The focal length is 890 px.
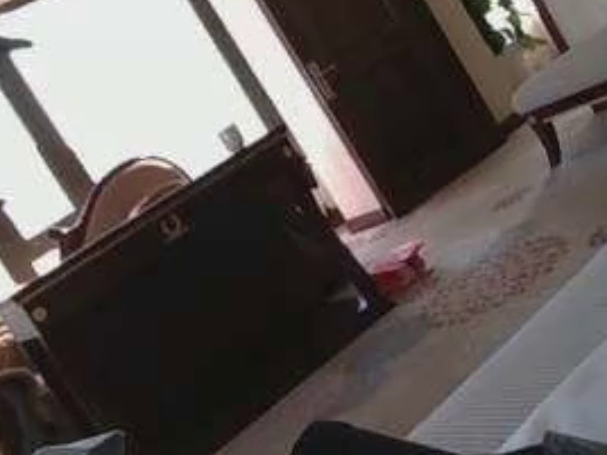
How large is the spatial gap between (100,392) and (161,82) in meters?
2.468

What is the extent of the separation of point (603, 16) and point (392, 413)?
268.1 cm

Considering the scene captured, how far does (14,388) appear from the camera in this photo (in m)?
3.284

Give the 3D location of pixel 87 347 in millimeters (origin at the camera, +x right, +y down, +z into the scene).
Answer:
(-738, 411, 3015)

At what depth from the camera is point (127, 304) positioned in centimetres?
309.9

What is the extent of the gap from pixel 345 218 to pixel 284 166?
1916 millimetres

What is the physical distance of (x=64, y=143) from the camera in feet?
15.648

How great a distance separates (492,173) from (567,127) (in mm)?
436

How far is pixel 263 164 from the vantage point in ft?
11.224

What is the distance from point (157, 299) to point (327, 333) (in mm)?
648

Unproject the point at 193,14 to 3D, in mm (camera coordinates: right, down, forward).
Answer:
(-640, -1239, 5194)

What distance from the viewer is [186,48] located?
5.146 meters

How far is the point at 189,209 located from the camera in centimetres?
326.2

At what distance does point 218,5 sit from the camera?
5160 mm

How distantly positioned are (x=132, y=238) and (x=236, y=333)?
1.716ft

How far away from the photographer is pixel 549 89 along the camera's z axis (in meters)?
3.784

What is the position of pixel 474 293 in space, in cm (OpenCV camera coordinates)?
(56.9, 22.0, 296.4)

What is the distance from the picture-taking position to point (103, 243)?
3109 millimetres
